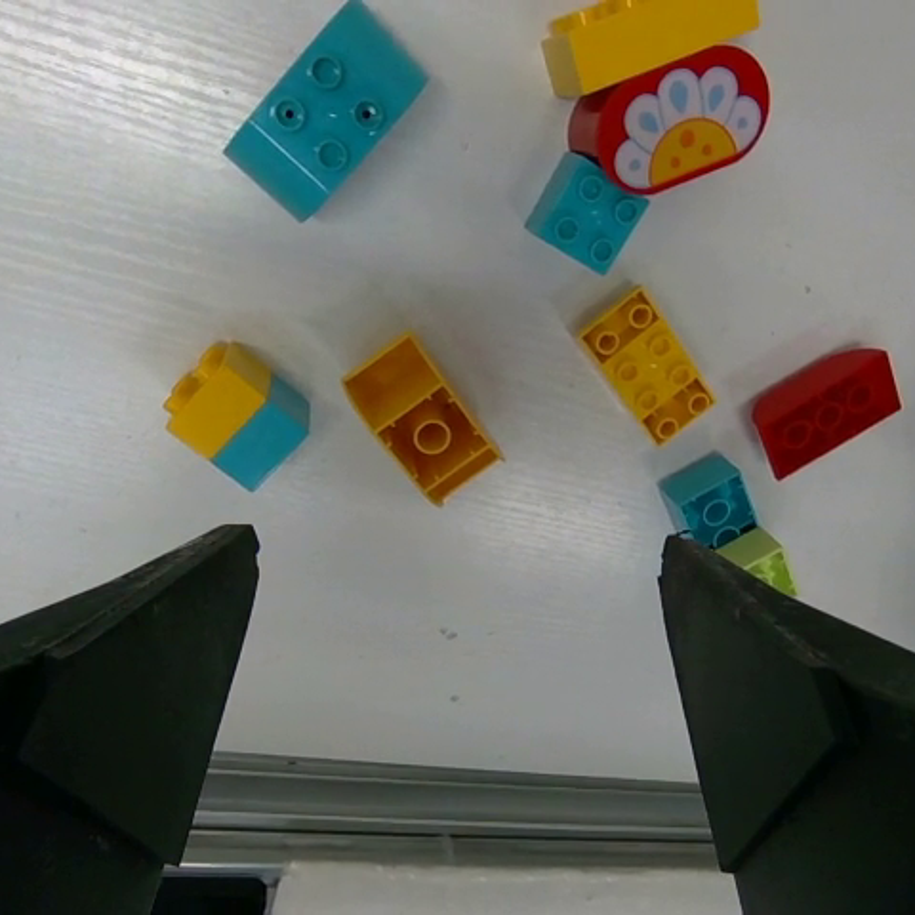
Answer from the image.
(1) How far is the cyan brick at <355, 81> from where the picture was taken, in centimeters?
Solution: 21.9 centimeters
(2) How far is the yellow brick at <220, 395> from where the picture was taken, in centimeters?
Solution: 25.7 centimeters
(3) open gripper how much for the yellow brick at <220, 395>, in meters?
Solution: 0.025 meters
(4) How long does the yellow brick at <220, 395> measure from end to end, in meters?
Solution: 0.039 meters
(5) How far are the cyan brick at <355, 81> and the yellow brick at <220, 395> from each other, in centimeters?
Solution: 11.0 centimeters
